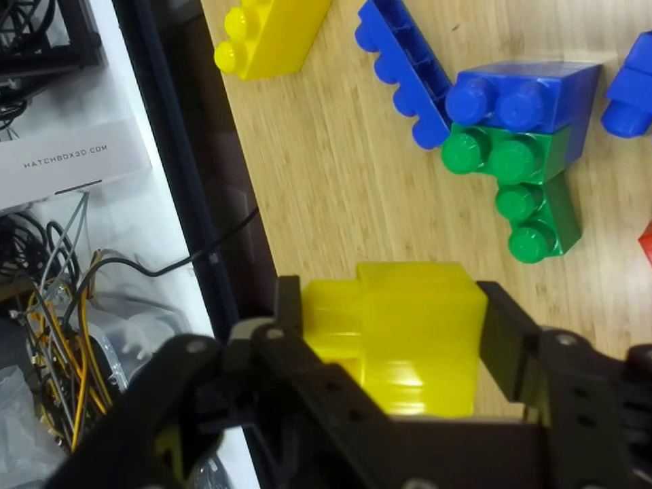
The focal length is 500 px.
Along the optical axis, the stacked blocks at [547, 102] is offset behind the yellow block at [411, 339] by 13.8 centimeters.
Pixel [425, 64] sits 41.4 centimeters from the camera.
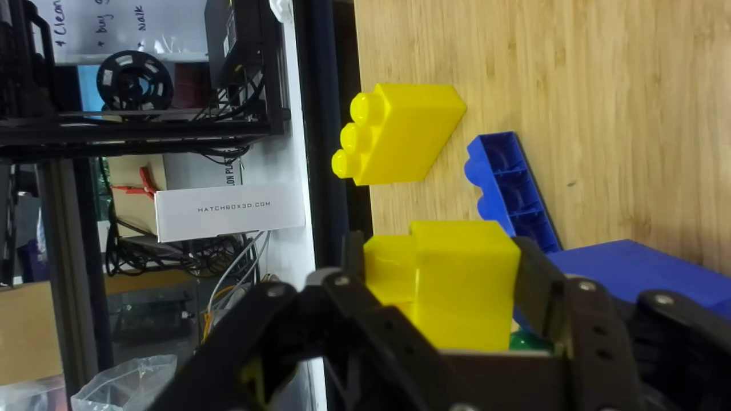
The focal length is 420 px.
The yellow block at [460, 282] sits 15.5 centimeters from the camera.
